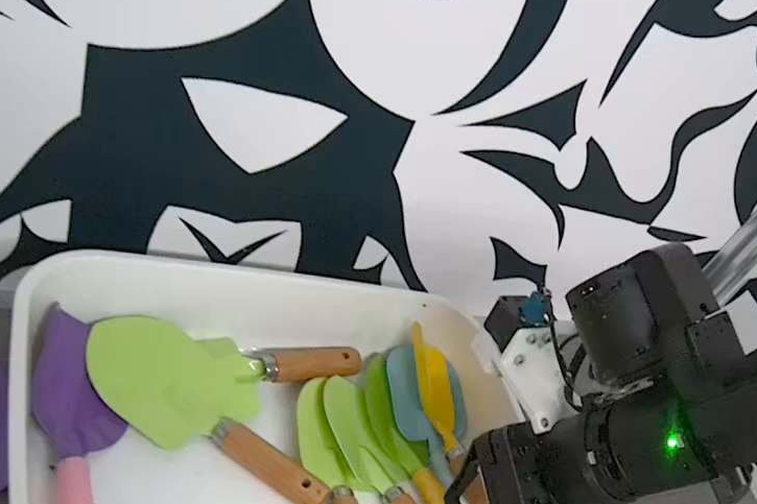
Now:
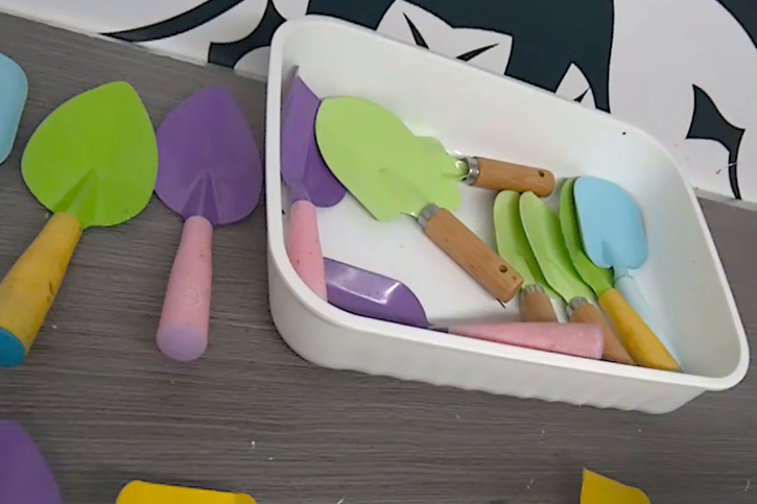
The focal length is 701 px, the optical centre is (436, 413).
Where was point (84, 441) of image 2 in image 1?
out of view
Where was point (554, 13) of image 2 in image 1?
[339, 197]
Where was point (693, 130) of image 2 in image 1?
[499, 273]
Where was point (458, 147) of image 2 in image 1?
[253, 342]
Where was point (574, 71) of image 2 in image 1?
[371, 242]
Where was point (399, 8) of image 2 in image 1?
[173, 214]
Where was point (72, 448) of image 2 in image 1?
out of view
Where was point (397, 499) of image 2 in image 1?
out of view
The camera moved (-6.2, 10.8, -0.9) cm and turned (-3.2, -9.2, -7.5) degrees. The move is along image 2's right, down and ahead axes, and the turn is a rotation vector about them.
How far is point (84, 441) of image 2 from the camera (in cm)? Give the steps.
Same point in image 1: out of view, so can't triangulate
Estimated depth ≈ 35.8 cm
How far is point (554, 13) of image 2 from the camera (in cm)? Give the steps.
Same point in image 1: (339, 197)
Lens distortion: small, but non-square pixels can throw off triangulation
Estimated depth ≈ 58.7 cm
